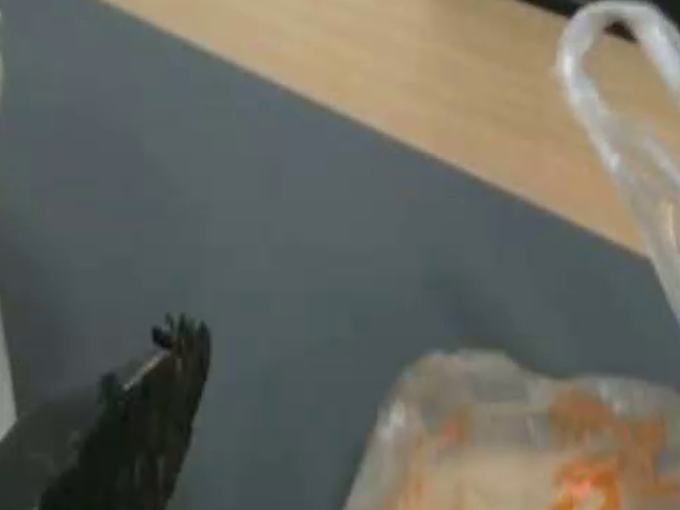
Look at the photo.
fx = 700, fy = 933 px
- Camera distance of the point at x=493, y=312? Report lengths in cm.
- 22.2 cm
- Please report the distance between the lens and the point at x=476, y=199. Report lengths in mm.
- 260 mm
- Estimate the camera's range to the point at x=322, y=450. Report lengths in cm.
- 19.0 cm
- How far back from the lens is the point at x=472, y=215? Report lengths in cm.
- 25.5 cm
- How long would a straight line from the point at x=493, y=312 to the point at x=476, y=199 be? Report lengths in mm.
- 48 mm
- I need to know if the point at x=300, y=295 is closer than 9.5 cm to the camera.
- no
